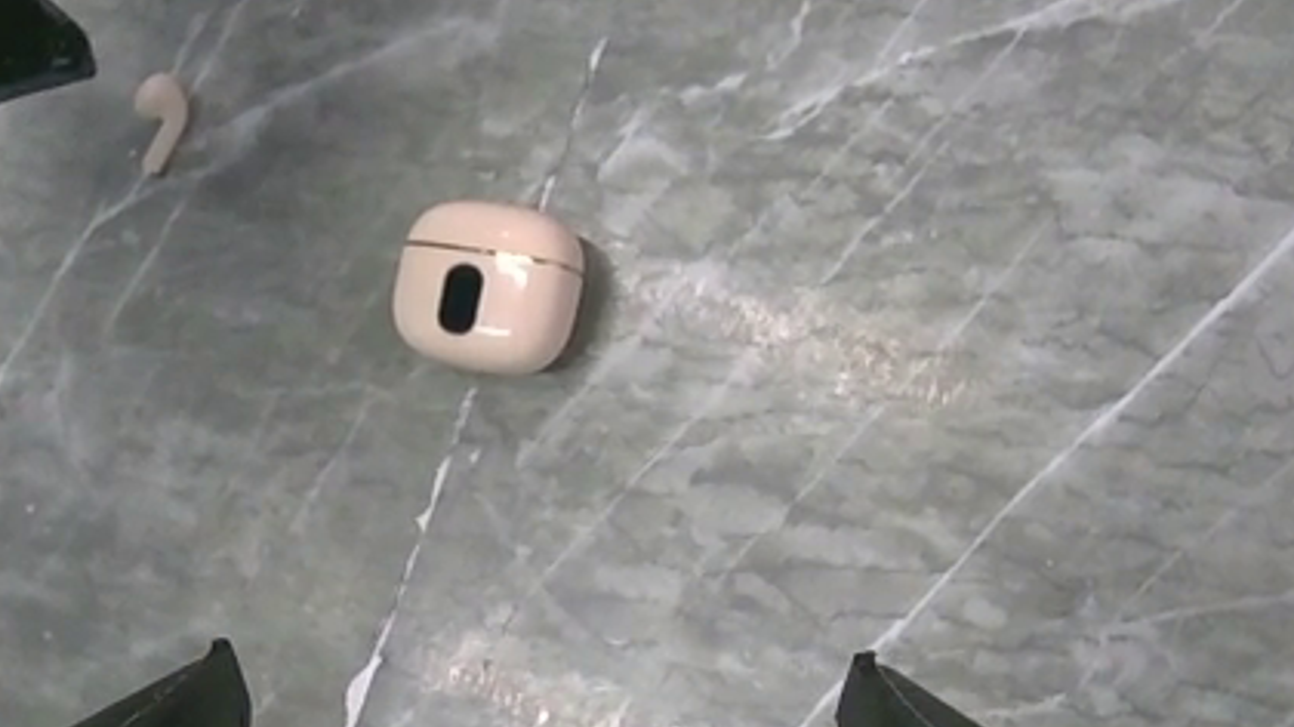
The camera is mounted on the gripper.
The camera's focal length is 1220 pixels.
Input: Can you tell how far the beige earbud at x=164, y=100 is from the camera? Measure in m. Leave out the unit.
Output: 0.392
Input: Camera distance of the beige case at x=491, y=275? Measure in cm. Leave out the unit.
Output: 32.0
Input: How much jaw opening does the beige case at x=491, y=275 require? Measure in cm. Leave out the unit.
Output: 5.1
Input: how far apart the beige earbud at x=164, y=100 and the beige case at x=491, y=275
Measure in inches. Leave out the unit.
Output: 6.0
